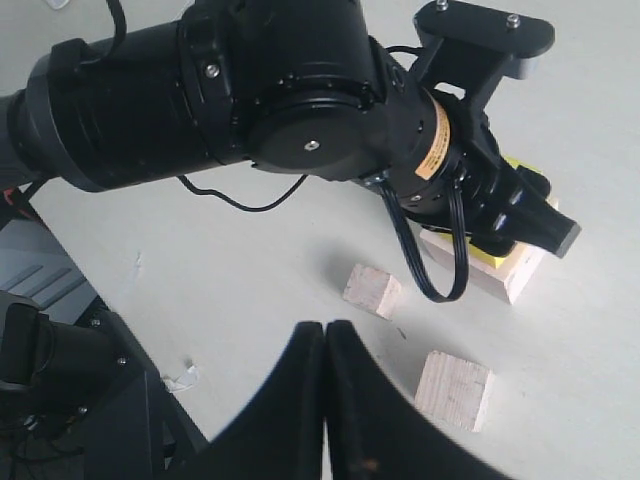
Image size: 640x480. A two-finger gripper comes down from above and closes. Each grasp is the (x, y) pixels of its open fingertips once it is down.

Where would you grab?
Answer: [[342, 283], [412, 309]]

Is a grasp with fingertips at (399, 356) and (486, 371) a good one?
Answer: No

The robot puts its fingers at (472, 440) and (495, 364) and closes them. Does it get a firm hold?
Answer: Yes

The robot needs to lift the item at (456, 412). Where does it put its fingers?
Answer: [[417, 376], [501, 408]]

